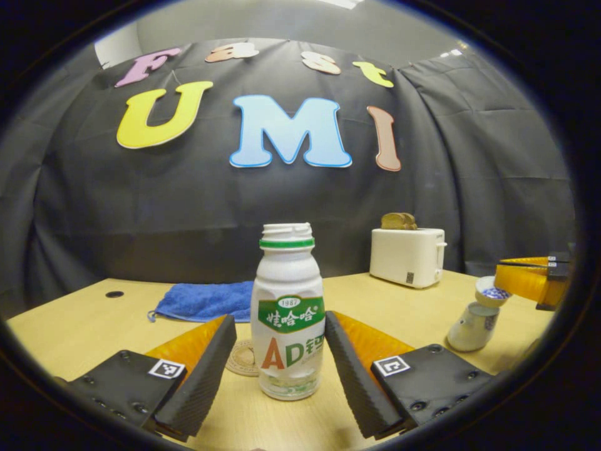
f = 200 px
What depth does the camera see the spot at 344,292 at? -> 47cm
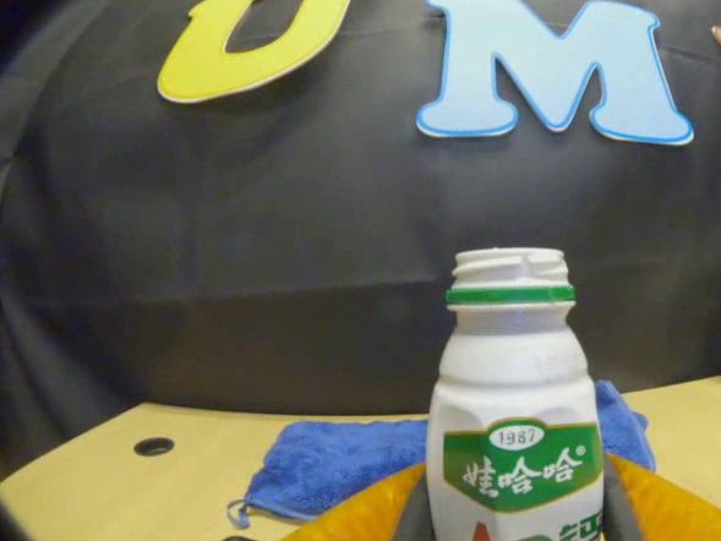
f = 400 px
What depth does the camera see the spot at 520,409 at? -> 8cm
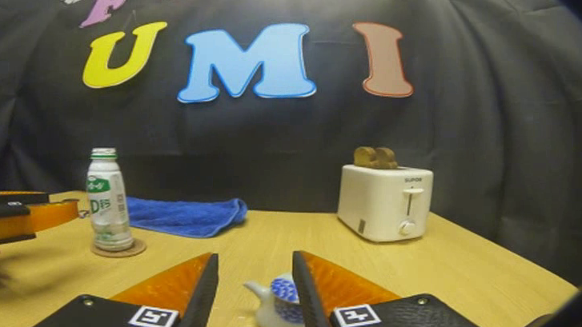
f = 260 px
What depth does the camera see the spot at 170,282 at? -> 10cm
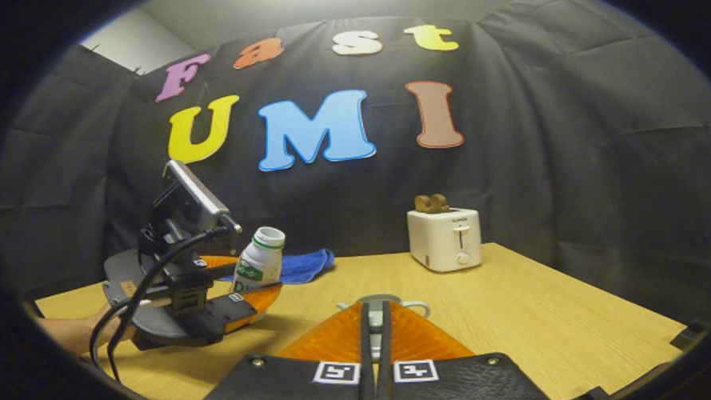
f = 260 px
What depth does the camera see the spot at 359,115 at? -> 80cm
